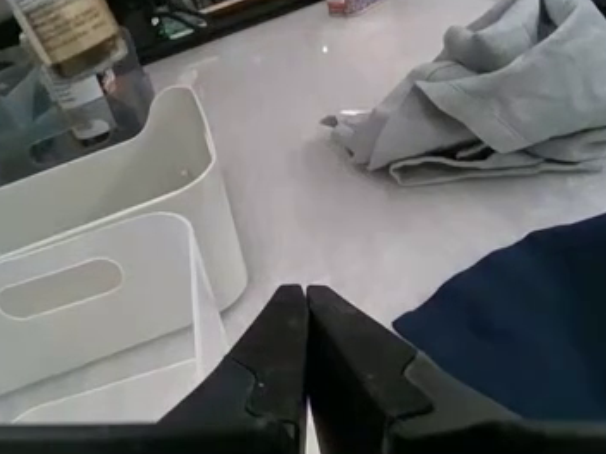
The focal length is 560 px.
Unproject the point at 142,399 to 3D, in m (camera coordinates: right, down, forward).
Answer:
(-0.075, 0.081, 0.256)

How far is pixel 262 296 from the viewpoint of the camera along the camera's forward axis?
295mm

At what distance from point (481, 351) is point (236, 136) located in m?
0.284

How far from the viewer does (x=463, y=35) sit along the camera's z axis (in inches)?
14.42

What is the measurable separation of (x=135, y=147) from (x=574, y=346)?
273mm

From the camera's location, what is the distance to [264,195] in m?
0.373

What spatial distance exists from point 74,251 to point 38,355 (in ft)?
0.224

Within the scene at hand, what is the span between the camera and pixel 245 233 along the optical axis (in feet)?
1.129

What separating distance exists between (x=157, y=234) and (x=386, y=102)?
200mm

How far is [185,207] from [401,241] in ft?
0.399

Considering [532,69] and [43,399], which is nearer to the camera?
[43,399]

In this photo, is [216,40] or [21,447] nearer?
[21,447]

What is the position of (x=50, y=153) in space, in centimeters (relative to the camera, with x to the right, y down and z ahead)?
(-18.2, -5.3, 38.6)

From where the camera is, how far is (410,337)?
0.248 metres

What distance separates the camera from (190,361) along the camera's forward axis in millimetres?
270

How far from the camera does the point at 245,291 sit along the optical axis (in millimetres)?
301

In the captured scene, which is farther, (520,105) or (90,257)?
(520,105)

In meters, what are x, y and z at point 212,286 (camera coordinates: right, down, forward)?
(-0.046, 0.030, 0.277)

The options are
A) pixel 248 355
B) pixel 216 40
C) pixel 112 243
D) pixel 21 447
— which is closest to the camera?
pixel 21 447

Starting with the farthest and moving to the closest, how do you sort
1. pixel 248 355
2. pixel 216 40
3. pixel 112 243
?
pixel 216 40 → pixel 112 243 → pixel 248 355

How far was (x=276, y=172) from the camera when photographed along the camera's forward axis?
0.393 metres

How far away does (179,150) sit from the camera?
1.199 feet
